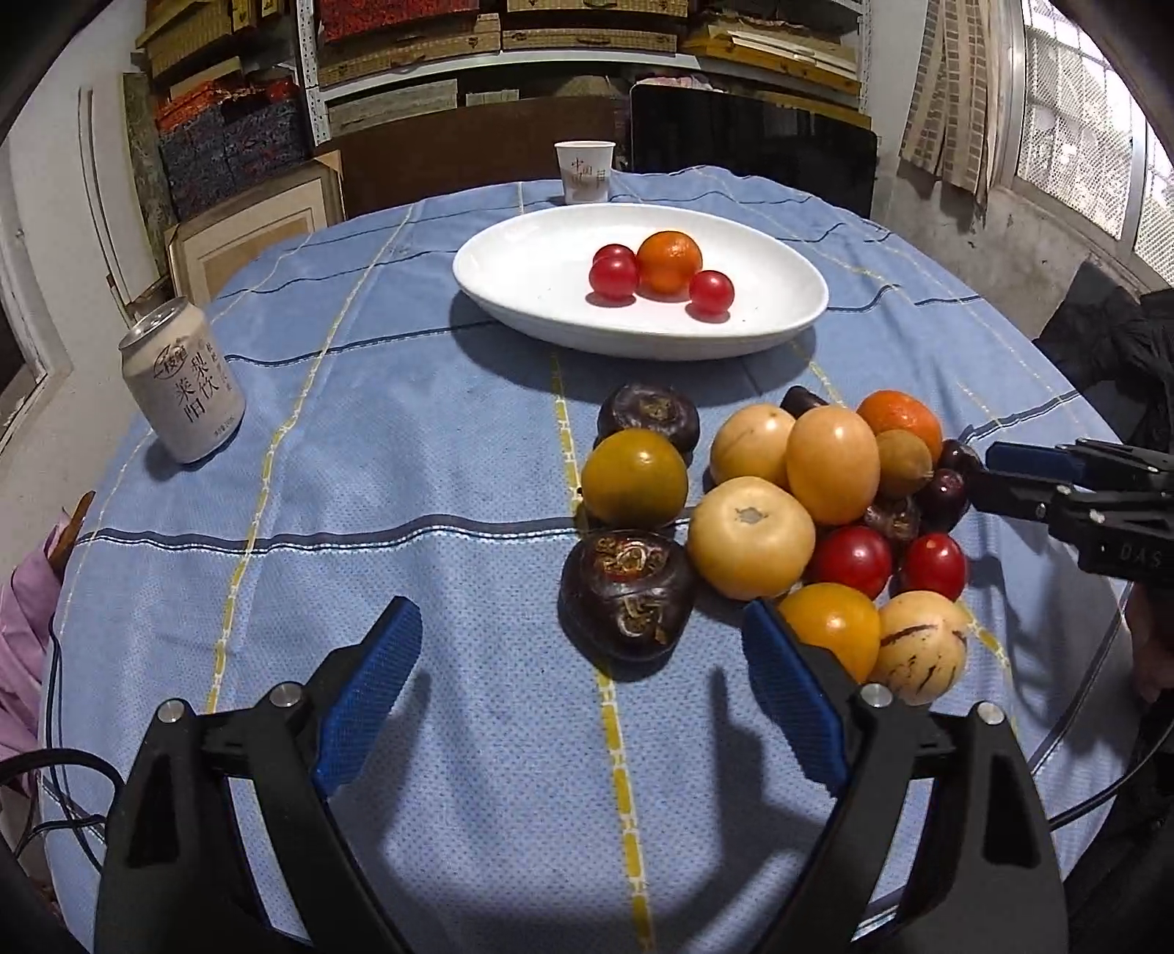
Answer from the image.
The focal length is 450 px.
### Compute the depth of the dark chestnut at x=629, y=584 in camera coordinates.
13.1 centimetres.

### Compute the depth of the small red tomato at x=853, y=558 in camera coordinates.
13.0 centimetres.

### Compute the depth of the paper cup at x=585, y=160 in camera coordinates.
42.4 centimetres.

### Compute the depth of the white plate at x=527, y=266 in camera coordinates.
30.9 centimetres.

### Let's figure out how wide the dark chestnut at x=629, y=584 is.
4.1 centimetres.

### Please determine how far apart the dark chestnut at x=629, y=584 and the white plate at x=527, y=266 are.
26.7 centimetres.

